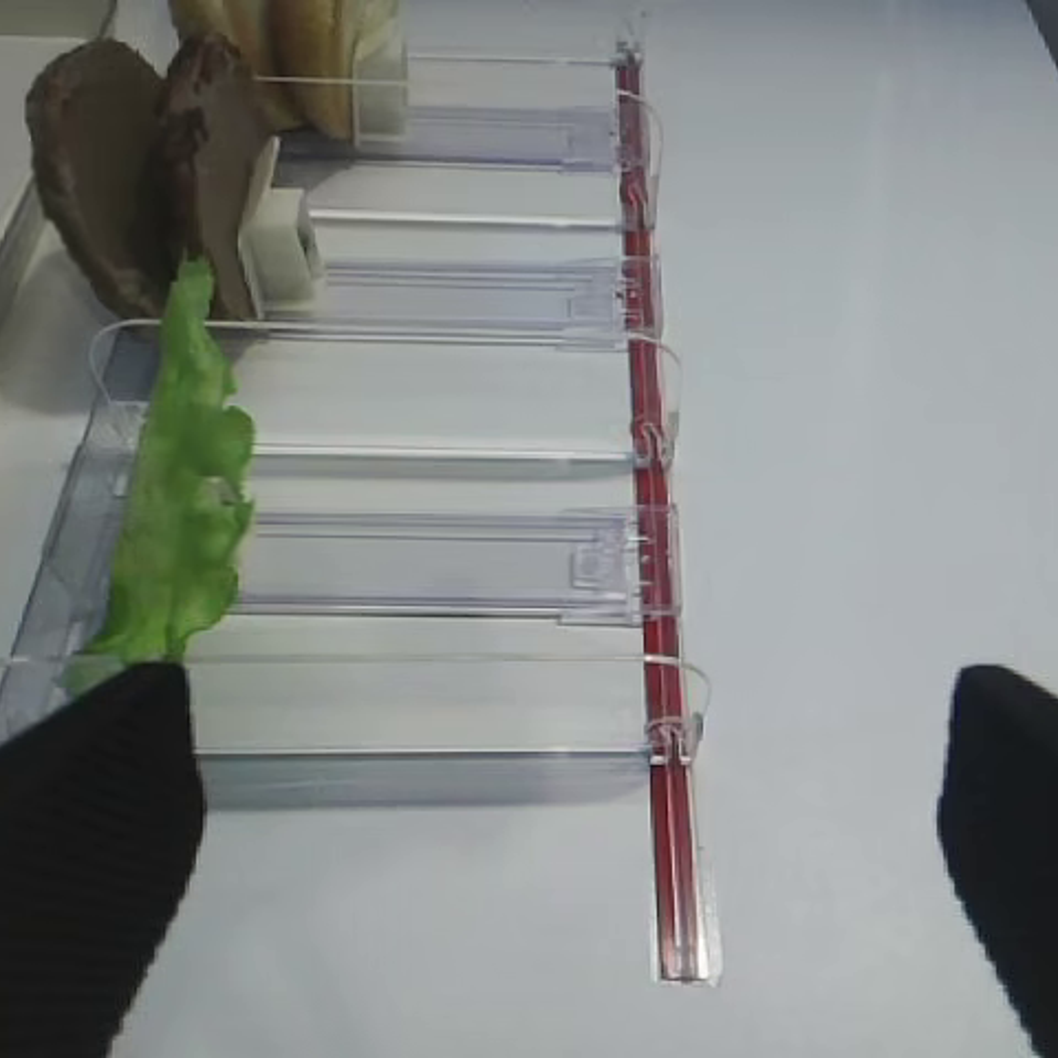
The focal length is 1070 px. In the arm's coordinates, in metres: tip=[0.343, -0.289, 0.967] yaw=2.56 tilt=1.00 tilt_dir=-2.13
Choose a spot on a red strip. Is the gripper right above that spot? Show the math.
Red strip: pixel (673, 825)
Going straight down, the gripper lands at: (591, 1006)
Offset right in the image: about 0.023 m
Offset up in the image: about 0.044 m
Image right, in the arm's axes = (cos(yaw), sin(yaw)) = (cos(2.56), sin(2.56)) = (-0.836, 0.549)
Image up, in the arm's axes = (-sin(yaw), cos(yaw)) = (-0.549, -0.836)
Move = offset right * image right + offset up * image up = 0.023 * (-0.836, 0.549) + 0.044 * (-0.549, -0.836) = (-0.043, -0.024) m
Target = tip + move = (0.343, -0.289) + (-0.043, -0.024) = (0.300, -0.313) m
Distance to move = sqrt((-0.043)^2 + (-0.024)^2) = 0.049 m
Lined up (within 0.02 m)? 0.049 >= 0.02, so no
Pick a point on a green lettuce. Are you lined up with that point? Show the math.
Green lettuce: pixel (188, 512)
Going straight down, the gripper lands at: (591, 1006)
Offset right in the image: about -0.089 m
Offset up in the image: about 0.088 m
Image right, in the arm's axes = (cos(yaw), sin(yaw)) = (cos(2.56), sin(2.56)) = (-0.836, 0.549)
Image up, in the arm's axes = (-sin(yaw), cos(yaw)) = (-0.549, -0.836)
Move = offset right * image right + offset up * image up = -0.089 * (-0.836, 0.549) + 0.088 * (-0.549, -0.836) = (0.026, -0.122) m
Target = tip + move = (0.343, -0.289) + (0.026, -0.122) = (0.369, -0.411) m
Distance to move = sqrt(0.026^2 + (-0.122)^2) = 0.125 m
Lined up (within 0.02 m)? 0.125 >= 0.02, so no
